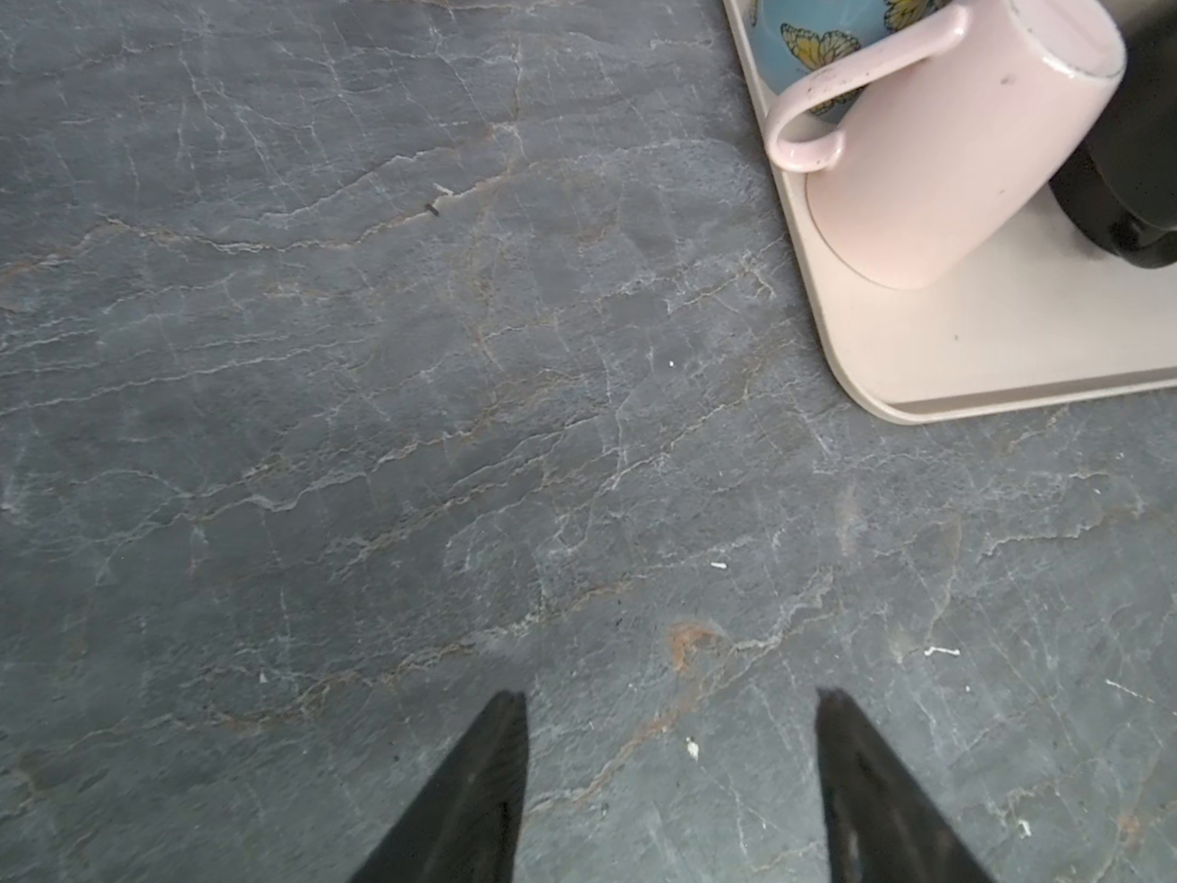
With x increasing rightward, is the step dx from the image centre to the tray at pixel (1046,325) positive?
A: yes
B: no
A

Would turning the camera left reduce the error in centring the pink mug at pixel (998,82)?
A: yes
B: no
B

